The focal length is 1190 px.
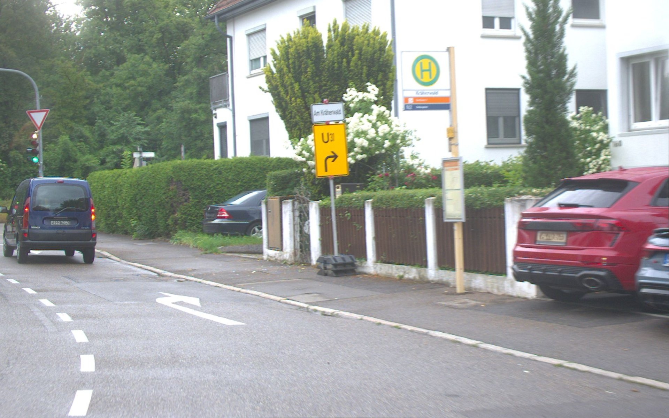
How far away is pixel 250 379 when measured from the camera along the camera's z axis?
9802 mm

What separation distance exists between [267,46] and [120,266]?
16.0 m

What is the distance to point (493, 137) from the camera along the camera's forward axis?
31405 millimetres

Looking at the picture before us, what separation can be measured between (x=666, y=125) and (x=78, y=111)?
51509 millimetres

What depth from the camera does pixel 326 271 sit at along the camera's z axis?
21.3 m

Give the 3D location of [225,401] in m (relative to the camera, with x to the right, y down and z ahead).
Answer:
(-0.79, 1.44, 8.82)

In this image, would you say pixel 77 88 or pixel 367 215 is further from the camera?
pixel 77 88

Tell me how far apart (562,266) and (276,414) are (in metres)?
6.21

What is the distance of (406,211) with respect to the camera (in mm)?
19136

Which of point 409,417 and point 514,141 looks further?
point 514,141

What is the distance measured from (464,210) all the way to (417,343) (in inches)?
183

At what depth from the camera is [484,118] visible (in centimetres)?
3131

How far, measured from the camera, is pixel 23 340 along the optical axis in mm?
12159

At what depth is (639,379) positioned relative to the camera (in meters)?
9.83

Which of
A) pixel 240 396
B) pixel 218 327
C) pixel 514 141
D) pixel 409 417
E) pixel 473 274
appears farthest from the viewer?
pixel 514 141

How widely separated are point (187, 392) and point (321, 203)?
43.4ft

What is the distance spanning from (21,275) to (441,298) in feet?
29.1

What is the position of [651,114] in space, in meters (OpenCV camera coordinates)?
(6.29, -1.78, 23.54)

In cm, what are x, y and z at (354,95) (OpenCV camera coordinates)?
(45, -216, 2363)

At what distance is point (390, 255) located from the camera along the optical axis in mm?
19810

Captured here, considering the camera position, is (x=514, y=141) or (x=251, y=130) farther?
(x=251, y=130)

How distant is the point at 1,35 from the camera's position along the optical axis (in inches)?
2601

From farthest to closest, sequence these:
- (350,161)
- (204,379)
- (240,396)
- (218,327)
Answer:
(350,161) > (218,327) > (204,379) > (240,396)
